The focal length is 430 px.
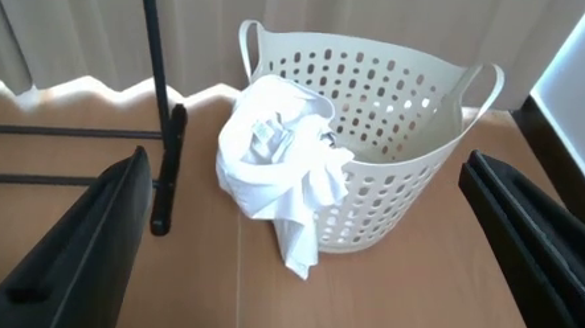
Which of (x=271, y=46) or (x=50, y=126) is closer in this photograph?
(x=271, y=46)

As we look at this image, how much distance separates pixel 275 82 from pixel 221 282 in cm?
41.1

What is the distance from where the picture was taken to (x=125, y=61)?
3.668 ft

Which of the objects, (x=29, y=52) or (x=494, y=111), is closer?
(x=29, y=52)

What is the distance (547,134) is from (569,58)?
0.203 metres

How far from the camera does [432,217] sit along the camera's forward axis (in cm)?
103.0

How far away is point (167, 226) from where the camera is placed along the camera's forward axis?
900 millimetres

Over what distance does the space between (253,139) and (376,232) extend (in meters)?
0.328

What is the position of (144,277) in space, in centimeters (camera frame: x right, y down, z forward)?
(-29.3, 22.4, 82.4)

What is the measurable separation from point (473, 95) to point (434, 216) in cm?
32.6

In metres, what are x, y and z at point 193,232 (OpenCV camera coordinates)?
(-0.215, 0.148, 0.916)

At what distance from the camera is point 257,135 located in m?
0.689

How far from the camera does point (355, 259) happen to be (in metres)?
0.919

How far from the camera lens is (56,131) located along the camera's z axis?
3.451 ft

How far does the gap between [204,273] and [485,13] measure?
910mm

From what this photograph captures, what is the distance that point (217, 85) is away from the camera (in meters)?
1.241

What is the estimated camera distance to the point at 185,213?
3.107 ft

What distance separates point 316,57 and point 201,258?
1.618 ft

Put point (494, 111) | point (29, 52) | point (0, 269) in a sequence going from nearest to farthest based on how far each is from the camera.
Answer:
point (0, 269) → point (29, 52) → point (494, 111)

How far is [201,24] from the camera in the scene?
1.067 meters

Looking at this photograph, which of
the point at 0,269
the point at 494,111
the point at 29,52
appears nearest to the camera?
the point at 0,269

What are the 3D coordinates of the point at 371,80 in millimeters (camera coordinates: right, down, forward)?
(176, -188, 974)

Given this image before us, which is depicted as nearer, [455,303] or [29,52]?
[455,303]
